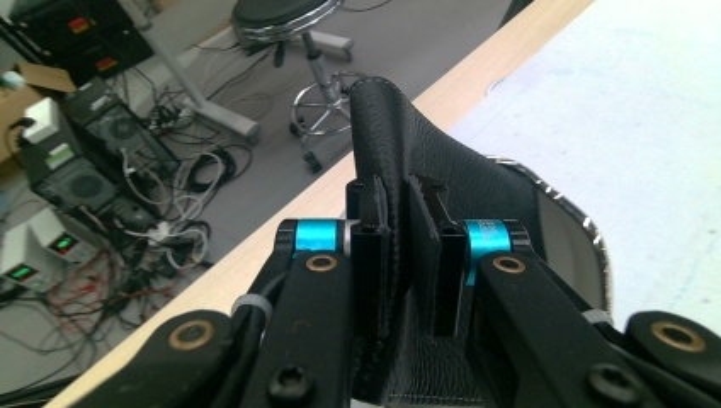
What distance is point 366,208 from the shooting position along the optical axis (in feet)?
0.305

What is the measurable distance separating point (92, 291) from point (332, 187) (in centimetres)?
126.3

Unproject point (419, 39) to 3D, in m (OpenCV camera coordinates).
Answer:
(0.246, -0.697, 1.562)

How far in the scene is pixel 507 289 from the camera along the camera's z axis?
0.066 metres

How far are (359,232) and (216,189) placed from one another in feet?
4.498

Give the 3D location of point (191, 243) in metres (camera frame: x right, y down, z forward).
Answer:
(-0.565, 0.133, 1.226)

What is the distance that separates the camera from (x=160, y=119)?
1656 mm

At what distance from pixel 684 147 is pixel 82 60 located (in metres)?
2.641

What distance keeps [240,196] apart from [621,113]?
1.184 metres

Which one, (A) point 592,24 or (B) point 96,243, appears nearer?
(A) point 592,24

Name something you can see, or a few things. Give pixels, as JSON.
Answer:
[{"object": "pouch", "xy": [463, 175]}]

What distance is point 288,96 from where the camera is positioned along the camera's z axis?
157.4cm

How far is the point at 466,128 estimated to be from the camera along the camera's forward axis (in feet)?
1.114

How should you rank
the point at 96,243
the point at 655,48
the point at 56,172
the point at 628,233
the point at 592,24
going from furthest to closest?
the point at 96,243, the point at 56,172, the point at 592,24, the point at 655,48, the point at 628,233

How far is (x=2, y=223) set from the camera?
157.4 cm

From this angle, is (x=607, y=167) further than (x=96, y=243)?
No

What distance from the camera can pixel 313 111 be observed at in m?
1.392

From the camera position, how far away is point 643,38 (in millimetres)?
349
